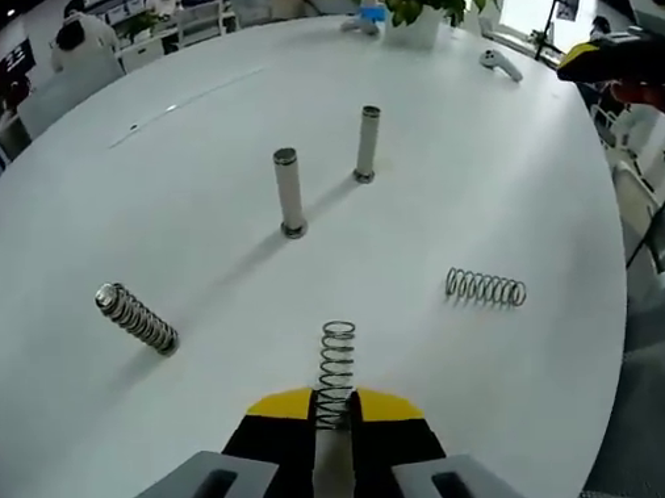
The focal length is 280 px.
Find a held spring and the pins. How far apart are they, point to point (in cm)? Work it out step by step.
Held spring: pixel (335, 356), depth ≈ 13.2 cm
Pins: pixel (289, 192), depth ≈ 14.3 cm
Gap across the image ≈ 8.7 cm
Depth gap = 14.3 - 13.2 = 1.1 cm
Total distance = √(gap across the image² + depth gap²) = √(8.7² + 1.1²) = 8.8 cm
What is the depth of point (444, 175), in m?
0.215
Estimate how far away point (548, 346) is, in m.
0.133
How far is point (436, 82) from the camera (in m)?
0.363
